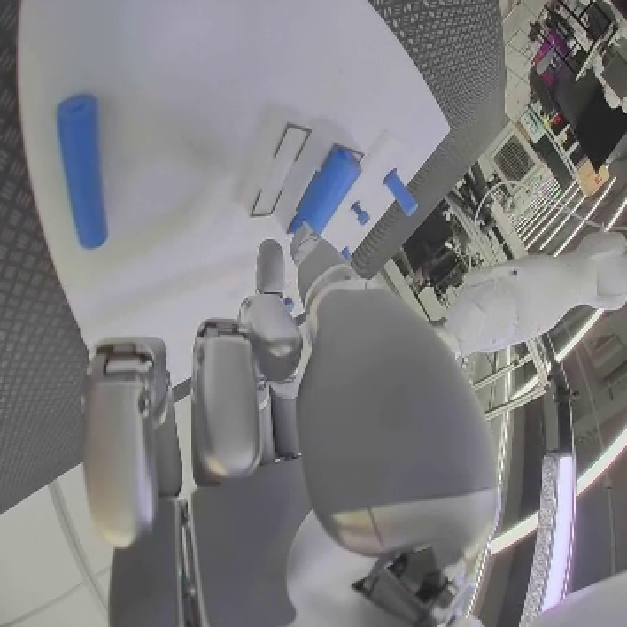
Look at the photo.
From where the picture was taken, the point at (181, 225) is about 12.4 centimeters away.
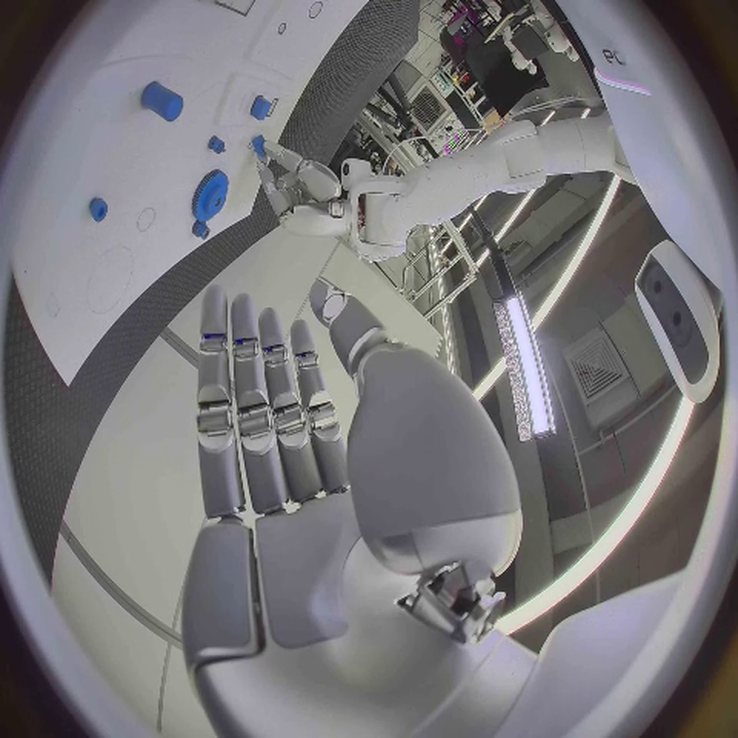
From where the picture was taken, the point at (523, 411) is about 47.2 centimeters away.
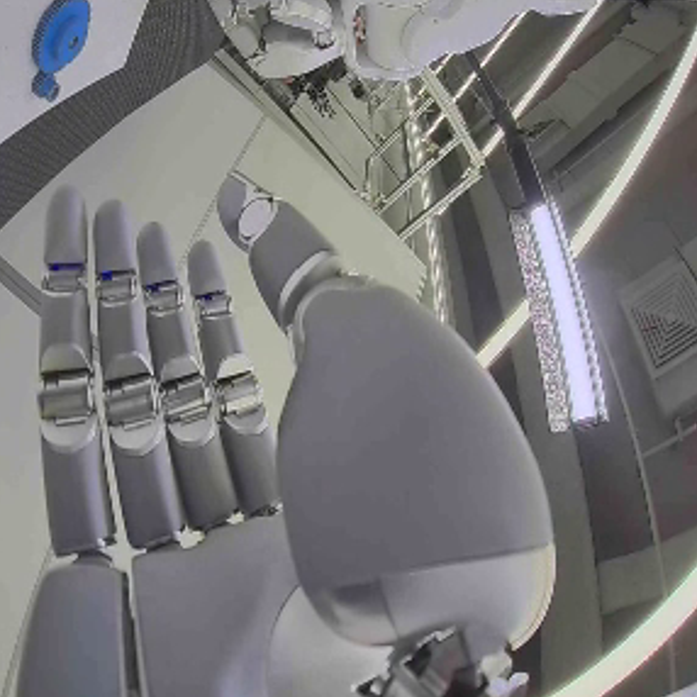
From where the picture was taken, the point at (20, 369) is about 72.9 centimeters away.
